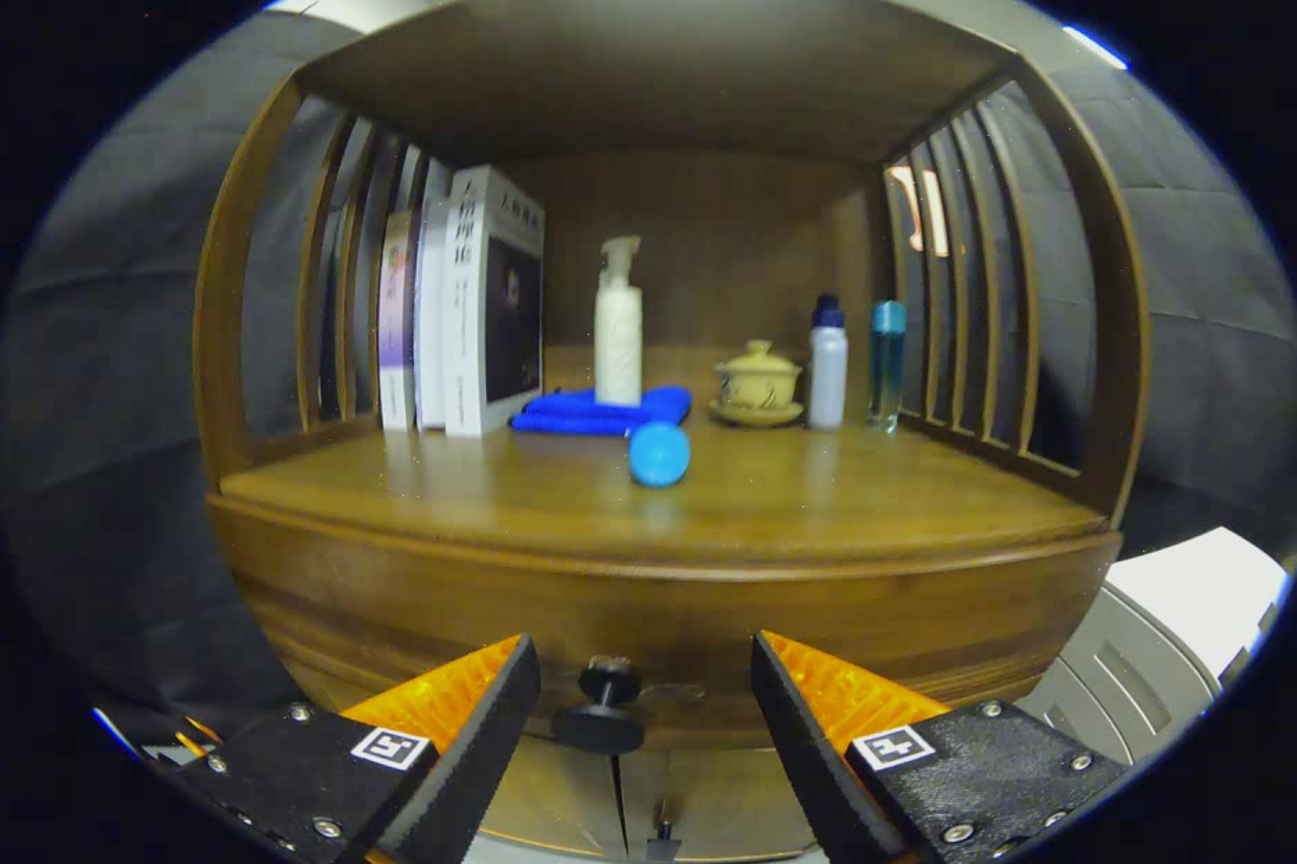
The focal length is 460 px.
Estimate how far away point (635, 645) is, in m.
0.16
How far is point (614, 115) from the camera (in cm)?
34.0
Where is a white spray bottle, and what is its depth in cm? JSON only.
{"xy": [618, 327], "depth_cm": 39.1}
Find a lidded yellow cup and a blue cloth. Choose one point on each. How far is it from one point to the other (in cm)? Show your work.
Lidded yellow cup: at (757, 384), depth ≈ 37.7 cm
Blue cloth: at (597, 410), depth ≈ 36.9 cm
Gap in the image plane ≈ 13.8 cm
Depth gap = 37.7 - 36.9 = 0.8 cm
Total distance = √(gap in the image plane² + depth gap²) = √(13.8² + 0.8²) = 13.8 cm
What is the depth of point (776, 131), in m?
0.35
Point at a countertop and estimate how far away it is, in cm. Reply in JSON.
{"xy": [715, 495], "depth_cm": 22.6}
